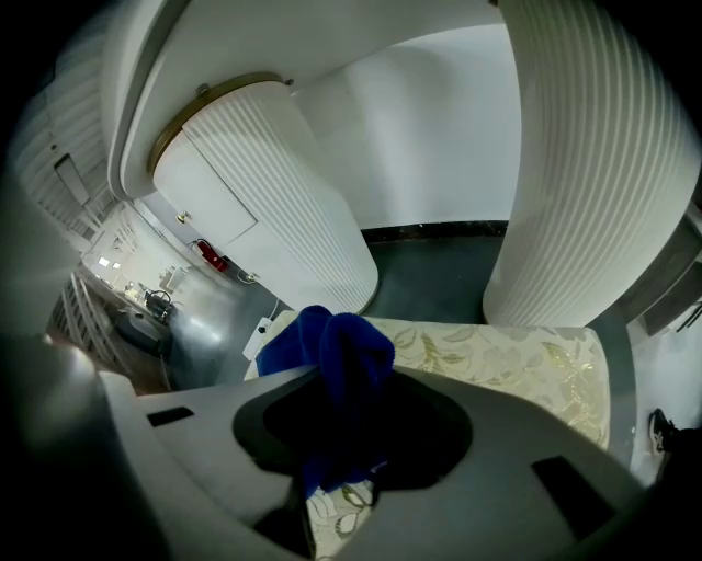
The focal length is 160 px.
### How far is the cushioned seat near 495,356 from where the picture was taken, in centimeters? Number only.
8.2

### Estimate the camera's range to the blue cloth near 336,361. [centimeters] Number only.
8.2

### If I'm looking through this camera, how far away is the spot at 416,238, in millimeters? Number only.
768

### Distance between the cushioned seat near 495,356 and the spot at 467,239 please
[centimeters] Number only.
74.7

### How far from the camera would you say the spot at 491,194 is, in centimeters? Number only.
46.9

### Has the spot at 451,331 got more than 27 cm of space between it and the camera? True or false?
False.

